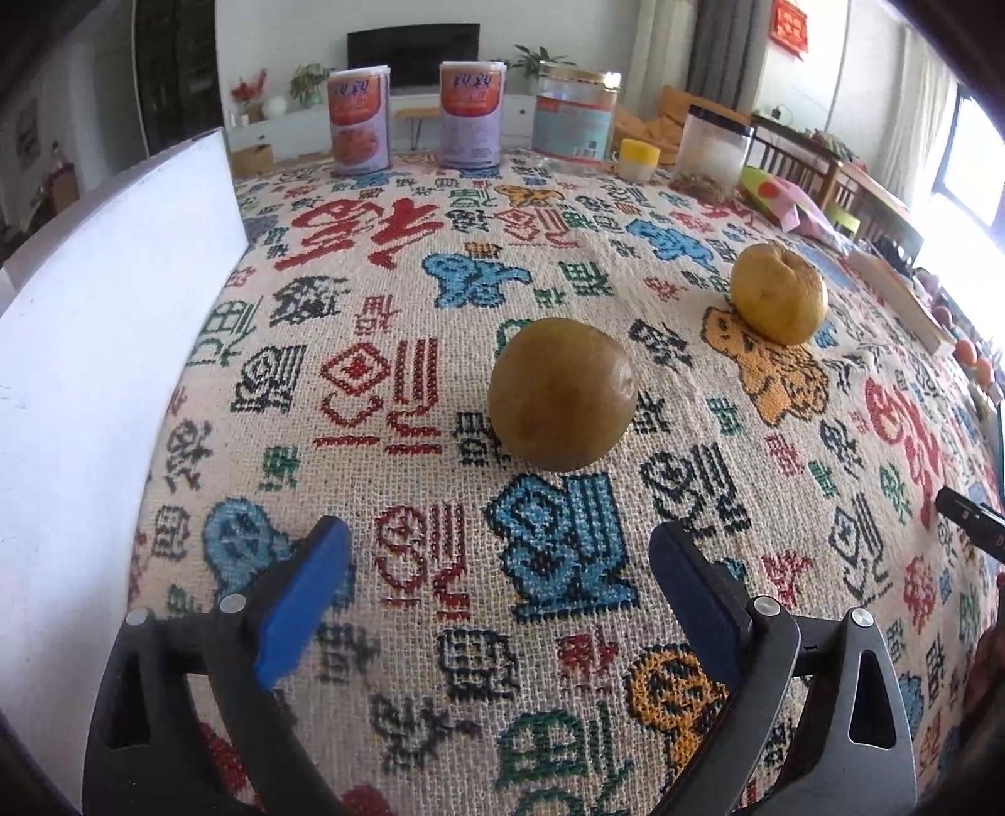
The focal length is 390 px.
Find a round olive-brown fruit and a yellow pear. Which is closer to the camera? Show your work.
Round olive-brown fruit: at (563, 392), depth ≈ 10.7 cm
Yellow pear: at (776, 290), depth ≈ 16.9 cm
Depths: 10.7 < 16.9
Closer: round olive-brown fruit
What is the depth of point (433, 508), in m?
0.124
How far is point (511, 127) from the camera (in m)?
2.081
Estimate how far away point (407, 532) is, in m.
0.118
